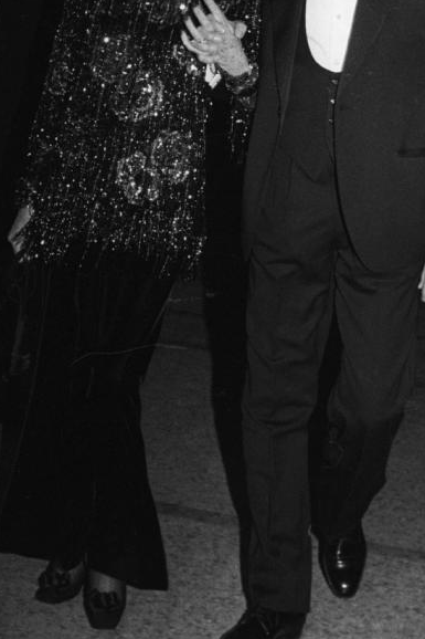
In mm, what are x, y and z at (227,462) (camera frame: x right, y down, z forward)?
(45, 400, 4300)

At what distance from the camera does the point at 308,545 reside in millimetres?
3110

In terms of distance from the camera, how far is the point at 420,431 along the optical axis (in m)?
4.81

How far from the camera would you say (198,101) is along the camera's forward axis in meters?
2.90

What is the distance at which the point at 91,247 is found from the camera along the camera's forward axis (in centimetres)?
294

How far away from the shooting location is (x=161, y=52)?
2843 millimetres

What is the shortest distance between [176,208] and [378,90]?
0.47 meters

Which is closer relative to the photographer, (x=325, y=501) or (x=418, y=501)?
(x=325, y=501)

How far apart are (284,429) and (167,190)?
1.84ft

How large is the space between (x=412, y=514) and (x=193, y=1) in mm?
1749

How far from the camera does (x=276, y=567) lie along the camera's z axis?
309 cm

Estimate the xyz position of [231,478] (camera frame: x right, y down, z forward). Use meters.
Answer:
(0.05, 0.43, 4.17)

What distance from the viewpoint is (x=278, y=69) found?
2.98 m

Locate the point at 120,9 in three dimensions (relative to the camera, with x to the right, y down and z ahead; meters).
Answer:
(-0.18, -0.60, 2.84)

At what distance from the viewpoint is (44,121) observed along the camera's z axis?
2.94m

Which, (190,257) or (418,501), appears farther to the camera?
(418,501)

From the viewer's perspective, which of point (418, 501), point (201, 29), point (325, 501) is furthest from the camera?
point (418, 501)

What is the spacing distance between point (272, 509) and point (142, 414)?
170 cm

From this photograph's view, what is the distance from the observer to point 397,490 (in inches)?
167

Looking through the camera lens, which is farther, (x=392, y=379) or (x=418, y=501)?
(x=418, y=501)

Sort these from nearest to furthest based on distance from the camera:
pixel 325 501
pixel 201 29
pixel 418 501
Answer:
1. pixel 201 29
2. pixel 325 501
3. pixel 418 501

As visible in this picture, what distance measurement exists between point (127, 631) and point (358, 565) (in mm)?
608

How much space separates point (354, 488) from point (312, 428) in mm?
1165
